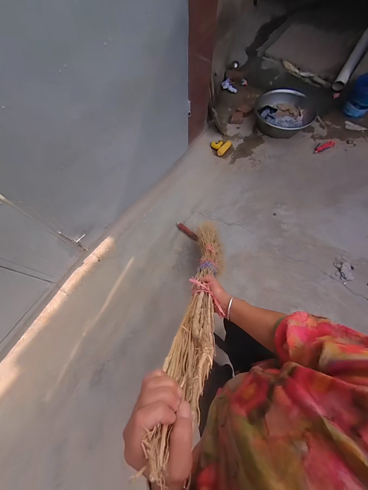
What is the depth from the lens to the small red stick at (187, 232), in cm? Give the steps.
Opposite edges: (177, 223), (197, 240)
True span across the line of sight ≈ 20.3 cm
Apparent span = √((197 − 177)² + (240 − 223)²) = 26 px
Focal length ≈ 200 px
Distance from the camera = focal length × true span ÷ apparent span = 200 × 20.3 ÷ 26 = 156.2 cm
